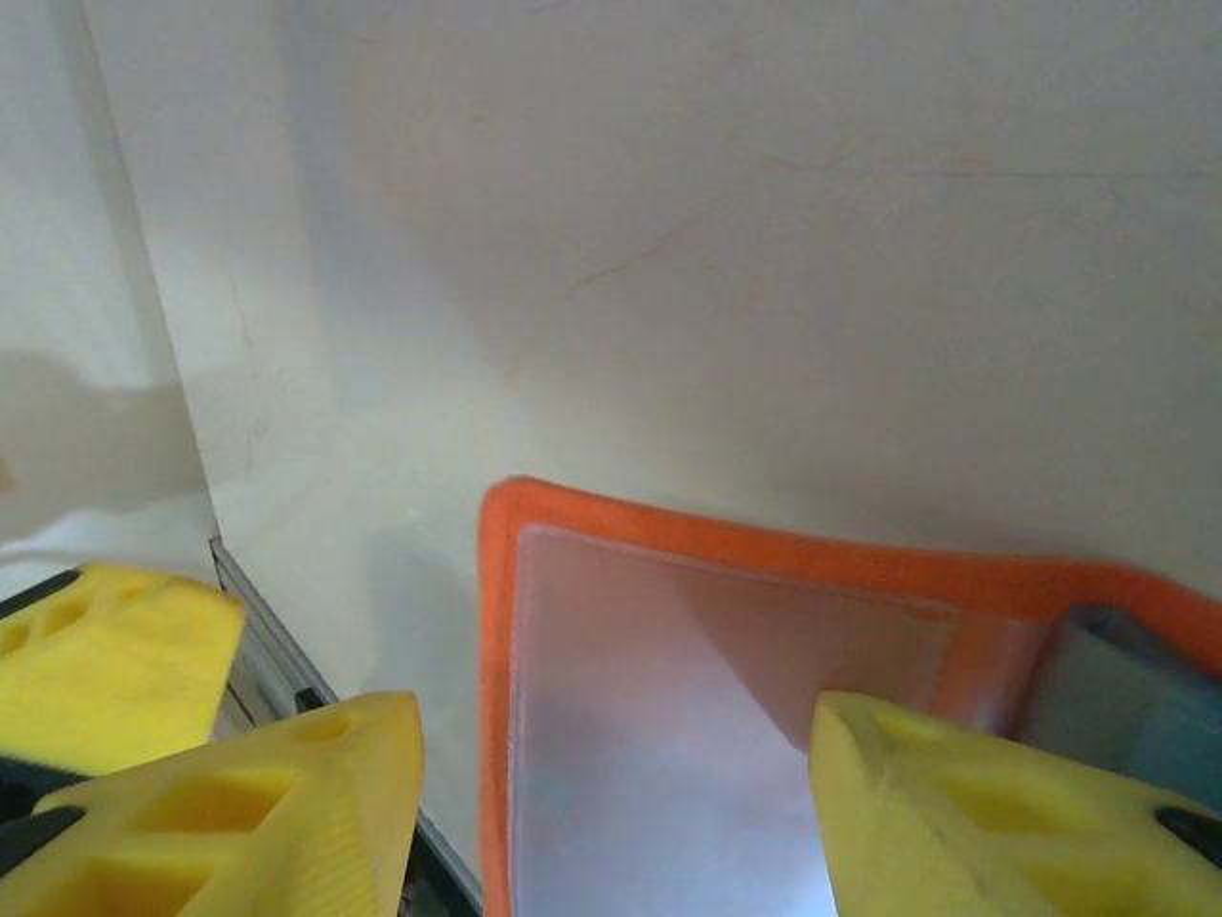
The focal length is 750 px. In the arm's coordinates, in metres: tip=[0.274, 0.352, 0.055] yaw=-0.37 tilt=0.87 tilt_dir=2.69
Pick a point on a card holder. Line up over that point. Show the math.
Card holder: pixel (764, 574)
Spot straight below the gripper: (782, 628)
Gap right in the image ≈ -0.005 m
Gap up in the image ≈ 0.007 m
Image right, in the arm's axes = (cos(yaw), sin(yaw)) = (cos(-0.37), sin(-0.37)) = (0.932, -0.362)
Image up, in the arm's axes = (-sin(yaw), cos(yaw)) = (0.362, 0.932)
Move = gap right × image right + gap up × image up = -0.005 × (0.932, -0.362) + 0.007 × (0.362, 0.932) = (-0.002, 0.008) m
New position = tip + move = (0.274, 0.352) + (-0.002, 0.008) = (0.272, 0.360) m
Length of the move = √((-0.002)² + 0.008²) = 0.008 m
Lined up to begin with (within 0.02 m)? 0.008 < 0.02, so yes
